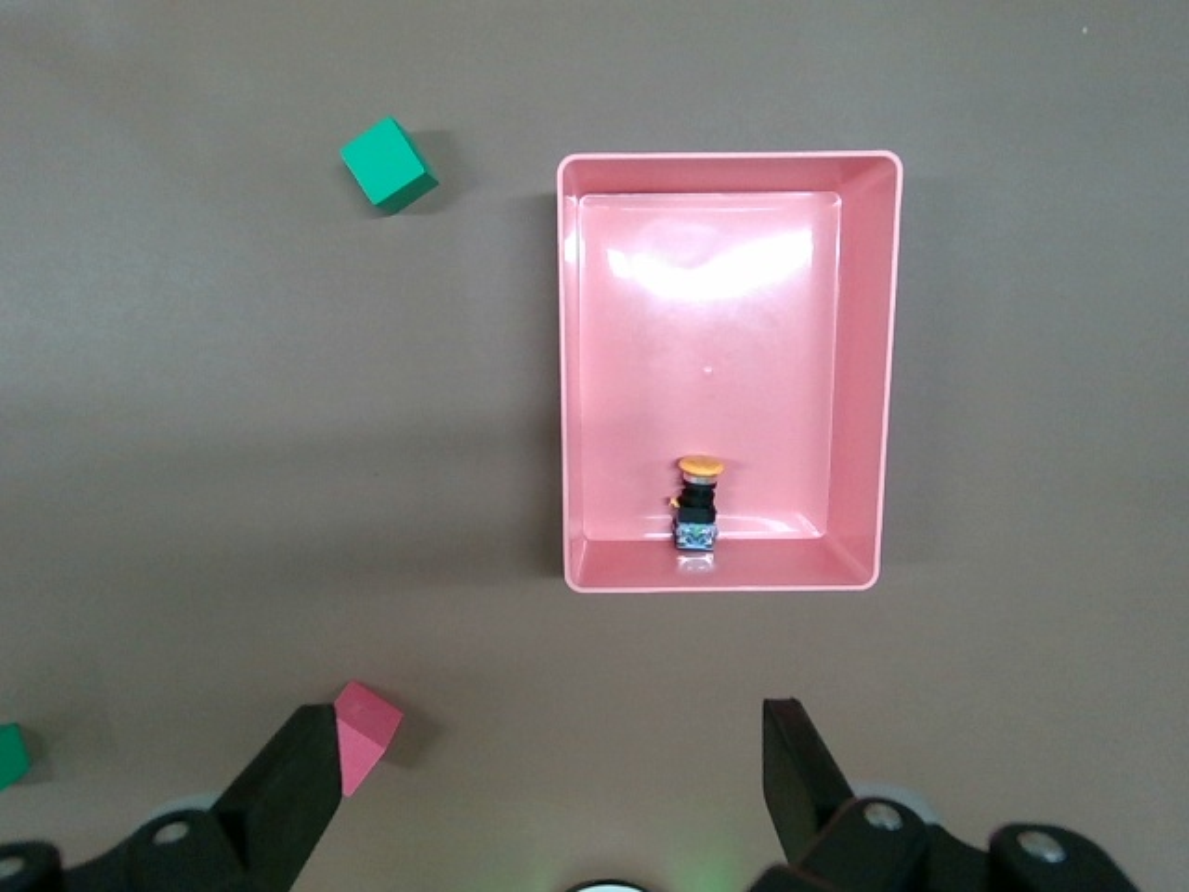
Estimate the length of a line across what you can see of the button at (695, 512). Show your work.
Physical size ~ 8.1 cm
Endpoints: (692, 551), (700, 457)
Size in pixels = sqrt((700 - 692)**2 + (551 - 457)**2) = 94 px
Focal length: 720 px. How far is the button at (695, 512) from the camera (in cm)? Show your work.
Depth = focal length * physical size / size in pixels = 720 * 8.1 / 94 = 62.0 cm
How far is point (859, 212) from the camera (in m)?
0.548
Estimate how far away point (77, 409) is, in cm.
63.6
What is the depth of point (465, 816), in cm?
70.9
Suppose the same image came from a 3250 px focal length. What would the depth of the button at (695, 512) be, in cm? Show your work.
Depth = focal length * physical size / size in pixels = 3250 * 8.1 / 94 = 280.1 cm
